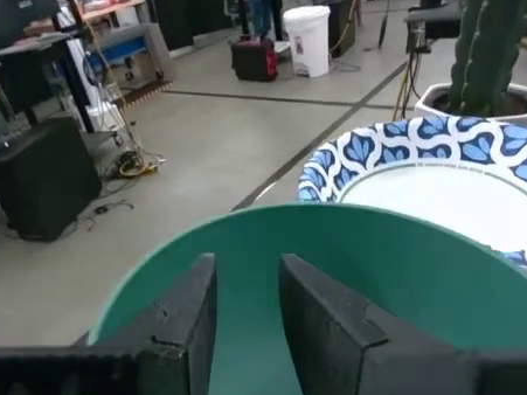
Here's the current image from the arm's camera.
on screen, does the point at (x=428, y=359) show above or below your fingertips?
below
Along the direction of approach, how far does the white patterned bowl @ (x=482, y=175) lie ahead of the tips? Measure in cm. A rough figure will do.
18 cm
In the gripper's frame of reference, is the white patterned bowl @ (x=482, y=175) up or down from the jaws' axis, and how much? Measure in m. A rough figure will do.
down: 0.02 m
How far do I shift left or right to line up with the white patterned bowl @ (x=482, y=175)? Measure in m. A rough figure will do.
right: 0.19 m
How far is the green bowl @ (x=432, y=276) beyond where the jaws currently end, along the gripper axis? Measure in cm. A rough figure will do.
4 cm
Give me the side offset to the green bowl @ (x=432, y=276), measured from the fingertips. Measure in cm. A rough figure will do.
right: 8 cm
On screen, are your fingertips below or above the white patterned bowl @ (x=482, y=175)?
below
